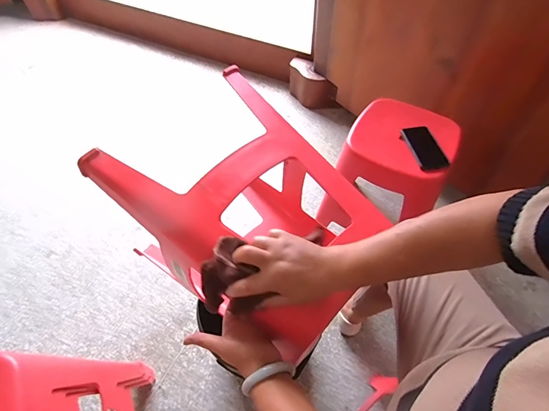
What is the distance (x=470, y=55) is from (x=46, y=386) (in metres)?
1.609

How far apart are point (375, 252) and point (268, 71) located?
1.641 m

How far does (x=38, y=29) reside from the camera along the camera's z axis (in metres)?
2.120

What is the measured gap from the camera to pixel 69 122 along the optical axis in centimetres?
177.0

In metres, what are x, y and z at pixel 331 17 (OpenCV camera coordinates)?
(0.247, -0.812, 1.462)

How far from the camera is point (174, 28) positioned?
2072 millimetres

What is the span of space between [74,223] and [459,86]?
66.70 inches

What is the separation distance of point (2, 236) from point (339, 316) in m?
1.301

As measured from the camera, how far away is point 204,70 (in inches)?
79.49

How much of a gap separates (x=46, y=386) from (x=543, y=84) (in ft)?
5.482

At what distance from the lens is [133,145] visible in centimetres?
169.0

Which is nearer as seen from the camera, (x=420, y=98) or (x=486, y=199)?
(x=486, y=199)

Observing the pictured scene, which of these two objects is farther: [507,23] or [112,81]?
[112,81]

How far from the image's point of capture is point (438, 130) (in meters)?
0.940

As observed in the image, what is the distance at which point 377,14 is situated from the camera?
4.466 ft

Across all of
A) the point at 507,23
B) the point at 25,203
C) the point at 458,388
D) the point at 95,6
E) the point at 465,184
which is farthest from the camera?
the point at 95,6

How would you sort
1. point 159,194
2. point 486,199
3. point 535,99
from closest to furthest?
1. point 486,199
2. point 159,194
3. point 535,99

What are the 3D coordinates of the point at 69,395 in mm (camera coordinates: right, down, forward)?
(-370, 342, 611)

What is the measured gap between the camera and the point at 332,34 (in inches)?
60.29

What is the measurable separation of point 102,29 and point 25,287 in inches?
75.42

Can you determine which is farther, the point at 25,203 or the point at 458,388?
the point at 25,203

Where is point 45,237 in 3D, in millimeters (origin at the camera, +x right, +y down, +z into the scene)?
(-890, 125, 1317)

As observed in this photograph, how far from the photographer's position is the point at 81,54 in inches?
83.51
